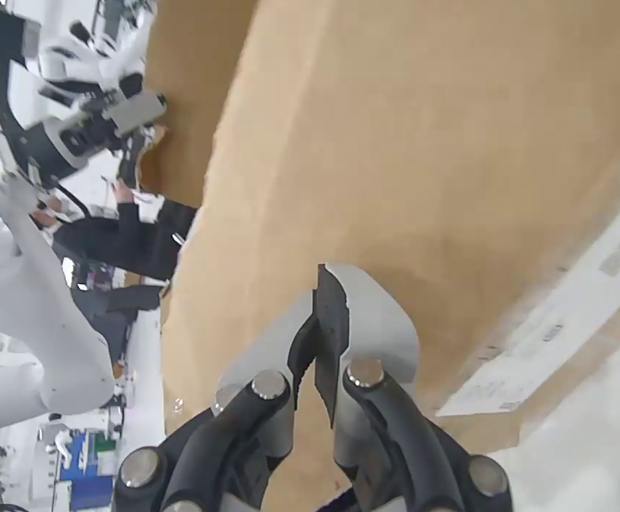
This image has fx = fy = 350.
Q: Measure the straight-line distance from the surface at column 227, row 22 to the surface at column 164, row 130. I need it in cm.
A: 11.0 cm
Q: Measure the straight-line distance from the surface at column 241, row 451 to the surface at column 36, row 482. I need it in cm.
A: 643.0 cm
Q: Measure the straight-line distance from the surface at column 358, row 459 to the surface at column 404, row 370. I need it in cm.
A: 2.6 cm
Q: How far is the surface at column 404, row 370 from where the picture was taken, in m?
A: 0.090 m
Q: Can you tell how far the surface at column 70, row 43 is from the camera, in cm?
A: 178.0 cm
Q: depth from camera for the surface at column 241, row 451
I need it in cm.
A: 7.1 cm
